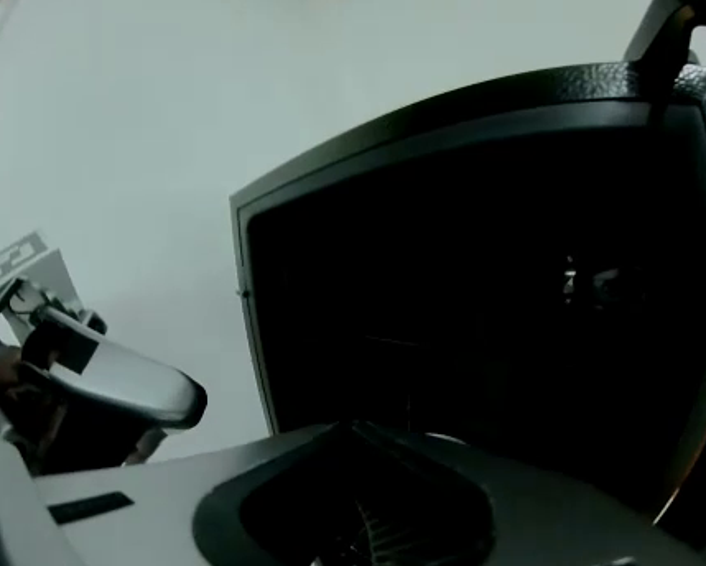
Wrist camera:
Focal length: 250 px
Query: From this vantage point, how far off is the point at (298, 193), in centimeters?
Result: 19
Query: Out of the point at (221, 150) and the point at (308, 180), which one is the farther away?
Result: point at (221, 150)
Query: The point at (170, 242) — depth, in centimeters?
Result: 49
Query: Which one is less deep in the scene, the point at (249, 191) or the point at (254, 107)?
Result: point at (249, 191)
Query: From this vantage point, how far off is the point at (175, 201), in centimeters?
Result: 49
